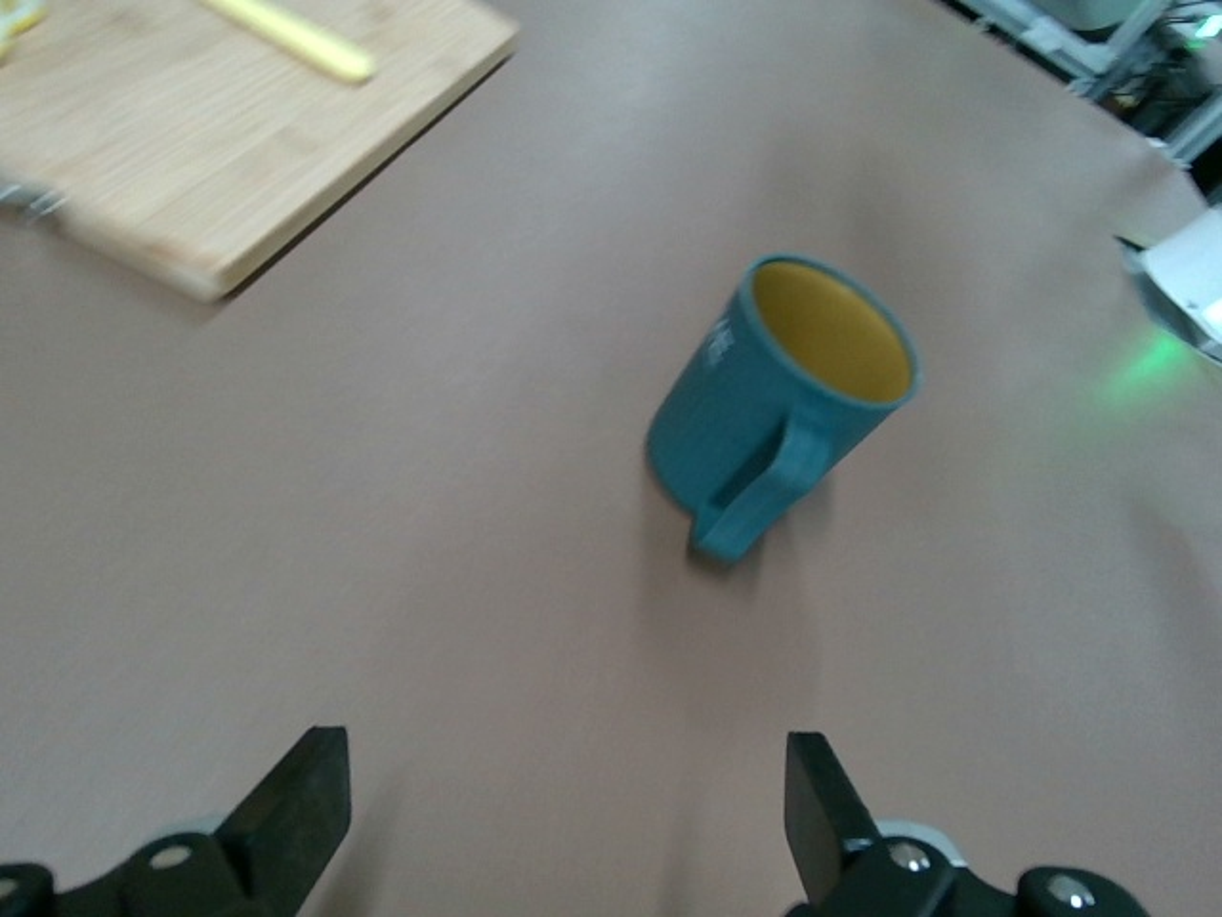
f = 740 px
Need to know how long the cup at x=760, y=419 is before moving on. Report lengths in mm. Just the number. 120
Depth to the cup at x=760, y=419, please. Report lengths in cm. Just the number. 27.9
